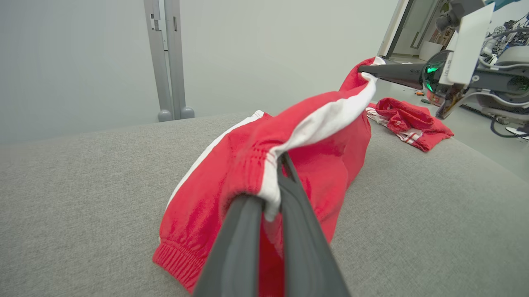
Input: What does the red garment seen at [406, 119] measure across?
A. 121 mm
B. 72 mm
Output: B.
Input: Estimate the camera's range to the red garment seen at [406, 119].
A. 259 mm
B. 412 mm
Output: B.
